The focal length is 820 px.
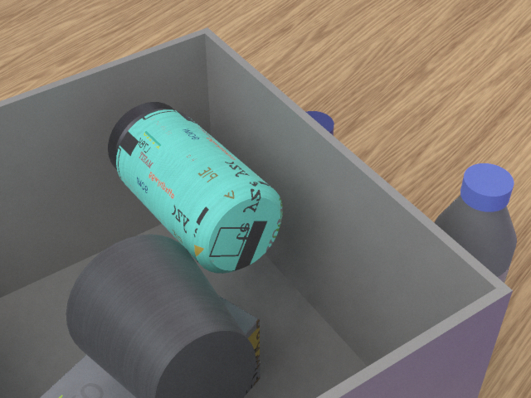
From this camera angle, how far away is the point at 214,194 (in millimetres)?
470

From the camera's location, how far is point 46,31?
0.902 m

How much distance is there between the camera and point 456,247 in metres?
0.438

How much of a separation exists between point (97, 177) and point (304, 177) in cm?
16.5

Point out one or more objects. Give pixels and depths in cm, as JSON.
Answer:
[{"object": "jar", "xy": [195, 186], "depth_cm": 48.0}]

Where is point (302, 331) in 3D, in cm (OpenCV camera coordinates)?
(2.7, 9.8, 60.4)

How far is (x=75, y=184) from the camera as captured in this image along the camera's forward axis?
1.979 feet

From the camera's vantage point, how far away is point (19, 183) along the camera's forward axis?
57.3 centimetres

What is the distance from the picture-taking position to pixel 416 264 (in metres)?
0.473

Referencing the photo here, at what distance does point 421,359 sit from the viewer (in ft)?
1.315

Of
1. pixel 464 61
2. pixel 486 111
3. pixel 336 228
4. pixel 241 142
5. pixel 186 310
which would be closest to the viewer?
pixel 186 310

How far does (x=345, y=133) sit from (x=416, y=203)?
0.360 feet

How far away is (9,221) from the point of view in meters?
0.588

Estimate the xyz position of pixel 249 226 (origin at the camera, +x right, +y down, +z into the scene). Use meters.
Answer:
(-0.010, 0.017, 0.485)

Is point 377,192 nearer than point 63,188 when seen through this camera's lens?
Yes

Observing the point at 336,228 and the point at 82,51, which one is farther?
the point at 82,51

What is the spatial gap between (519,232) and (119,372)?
15.30 inches

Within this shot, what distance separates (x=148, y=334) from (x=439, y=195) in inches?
14.70
